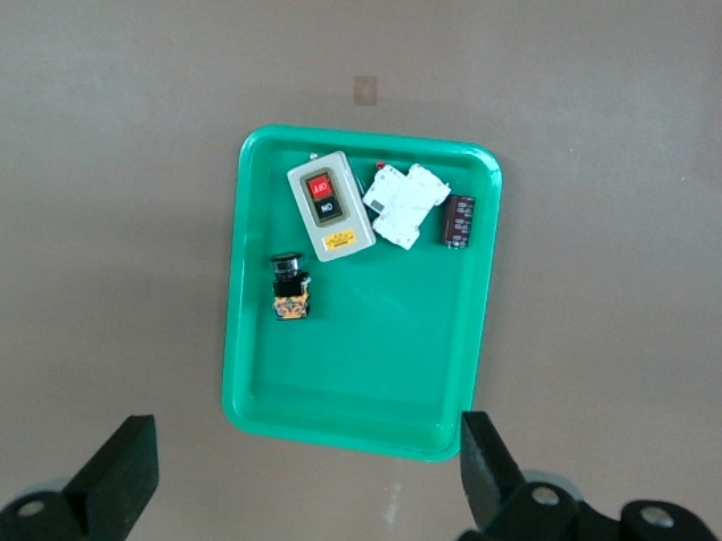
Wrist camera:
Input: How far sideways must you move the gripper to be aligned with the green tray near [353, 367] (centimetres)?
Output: right: 2.0 centimetres
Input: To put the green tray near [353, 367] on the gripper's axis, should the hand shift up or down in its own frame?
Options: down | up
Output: down
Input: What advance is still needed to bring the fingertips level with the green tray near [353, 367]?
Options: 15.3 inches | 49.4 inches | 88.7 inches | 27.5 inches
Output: 15.3 inches
